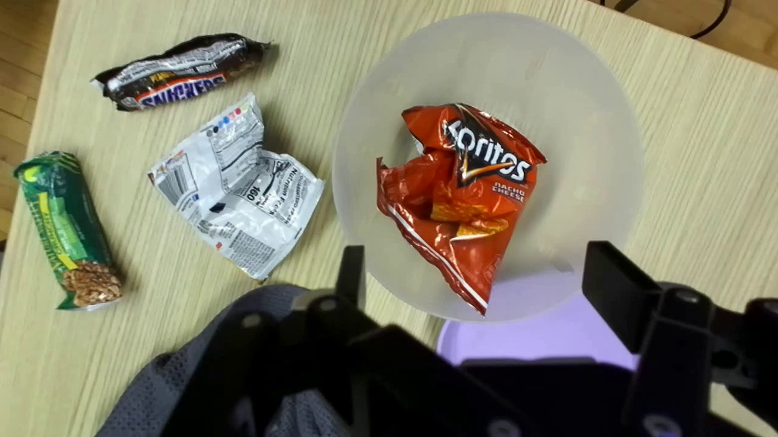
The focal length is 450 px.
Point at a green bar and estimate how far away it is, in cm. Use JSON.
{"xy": [67, 224], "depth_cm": 36.8}
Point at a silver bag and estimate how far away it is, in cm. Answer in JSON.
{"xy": [244, 187], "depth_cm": 34.9}
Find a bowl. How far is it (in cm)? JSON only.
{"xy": [583, 122], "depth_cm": 33.5}
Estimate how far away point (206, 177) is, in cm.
34.8
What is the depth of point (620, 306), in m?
0.141
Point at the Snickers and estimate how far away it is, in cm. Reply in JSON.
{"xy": [183, 73], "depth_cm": 34.7}
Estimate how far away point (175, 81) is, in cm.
35.3
